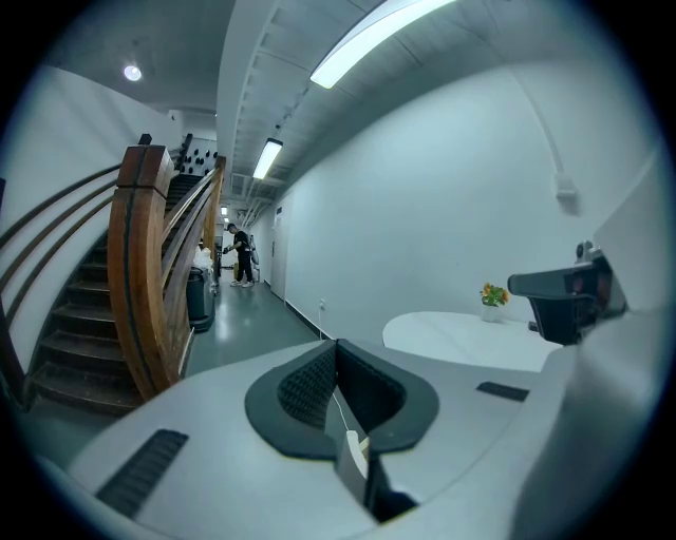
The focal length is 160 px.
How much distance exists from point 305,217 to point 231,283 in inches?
111.00

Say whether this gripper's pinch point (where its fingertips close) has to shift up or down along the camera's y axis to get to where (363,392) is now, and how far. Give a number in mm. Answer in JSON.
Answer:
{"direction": "down", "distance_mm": 19}

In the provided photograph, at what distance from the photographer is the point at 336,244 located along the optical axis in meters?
1.539

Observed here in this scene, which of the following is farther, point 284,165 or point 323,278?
point 284,165

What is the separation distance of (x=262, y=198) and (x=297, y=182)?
1.699 meters

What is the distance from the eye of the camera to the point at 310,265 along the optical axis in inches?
77.89

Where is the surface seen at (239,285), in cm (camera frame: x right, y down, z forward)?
(-235.4, 47.6, 355.8)

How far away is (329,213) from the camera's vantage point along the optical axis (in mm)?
1660

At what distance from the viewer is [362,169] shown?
1243mm

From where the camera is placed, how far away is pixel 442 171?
721 millimetres

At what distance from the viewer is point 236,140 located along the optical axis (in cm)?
179.3

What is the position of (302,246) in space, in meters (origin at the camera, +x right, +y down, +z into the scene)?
(-0.450, -0.275, 2.168)

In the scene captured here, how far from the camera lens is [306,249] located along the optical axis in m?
2.065

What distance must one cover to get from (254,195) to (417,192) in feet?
13.183

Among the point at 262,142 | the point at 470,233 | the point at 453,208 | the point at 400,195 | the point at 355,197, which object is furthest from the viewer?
the point at 262,142

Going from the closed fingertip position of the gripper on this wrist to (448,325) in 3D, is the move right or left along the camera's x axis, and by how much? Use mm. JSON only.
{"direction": "right", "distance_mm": 396}

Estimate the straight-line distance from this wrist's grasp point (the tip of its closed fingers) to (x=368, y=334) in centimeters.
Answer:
119.0

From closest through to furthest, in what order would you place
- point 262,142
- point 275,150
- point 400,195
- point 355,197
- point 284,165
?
point 400,195 < point 355,197 < point 275,150 < point 262,142 < point 284,165

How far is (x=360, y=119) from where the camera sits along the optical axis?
1.248 meters

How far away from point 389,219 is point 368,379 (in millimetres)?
1096

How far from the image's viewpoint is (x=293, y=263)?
2451 mm

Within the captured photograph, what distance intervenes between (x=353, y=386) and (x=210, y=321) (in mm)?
2174

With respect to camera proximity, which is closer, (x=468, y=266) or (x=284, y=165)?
(x=468, y=266)

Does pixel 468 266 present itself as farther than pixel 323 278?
No

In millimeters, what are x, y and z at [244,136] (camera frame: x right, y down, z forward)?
(-1306, -1875, 1732)

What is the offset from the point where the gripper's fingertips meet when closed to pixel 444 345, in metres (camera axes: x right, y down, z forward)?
(0.286, 0.162, 0.245)

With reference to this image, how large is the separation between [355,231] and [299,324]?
1456mm
